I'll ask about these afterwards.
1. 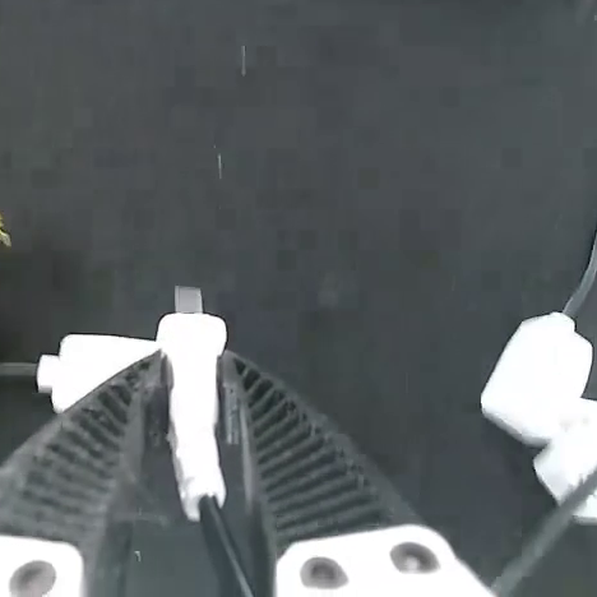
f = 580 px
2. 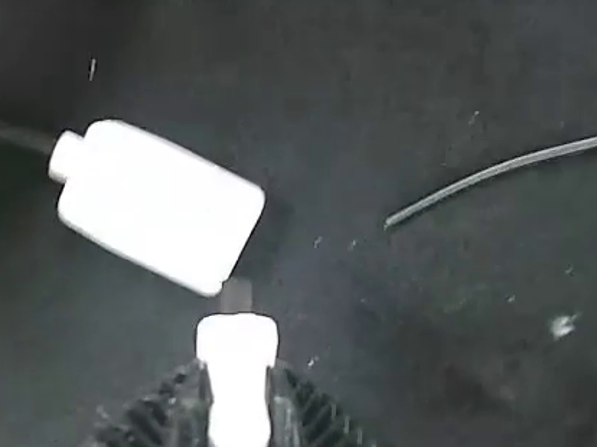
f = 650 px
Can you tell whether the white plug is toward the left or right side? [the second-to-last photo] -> right
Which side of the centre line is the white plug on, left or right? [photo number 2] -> left
